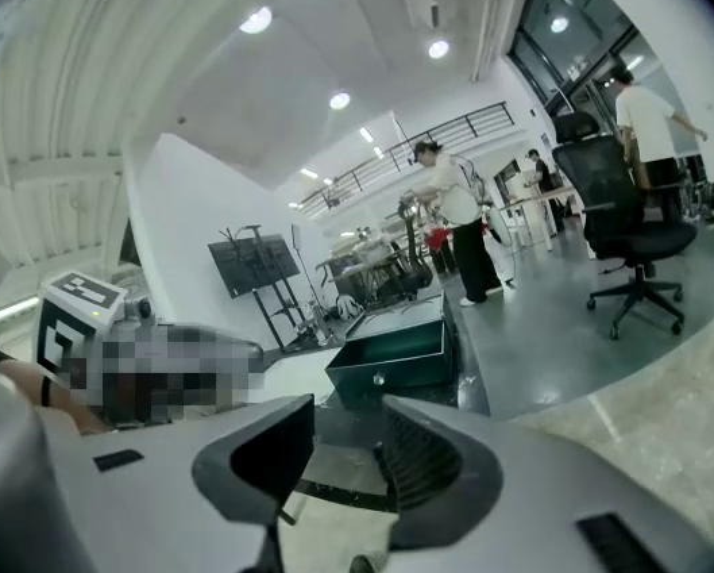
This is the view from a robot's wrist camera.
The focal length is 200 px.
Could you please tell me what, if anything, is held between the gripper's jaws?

The gripper doesn't appear to be holding anything, as its jaws are open.

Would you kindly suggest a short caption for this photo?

Gripper's view of a busy indoor workspace

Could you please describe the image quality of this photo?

Slightly soft, with wide-angle distortion

Which is nearest the camera out of the point at [263, 207] and the small knob seen at [379, 380]?

The small knob seen at [379, 380].

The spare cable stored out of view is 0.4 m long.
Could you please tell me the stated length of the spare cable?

The spare cable is stated to be 0.4 m long.

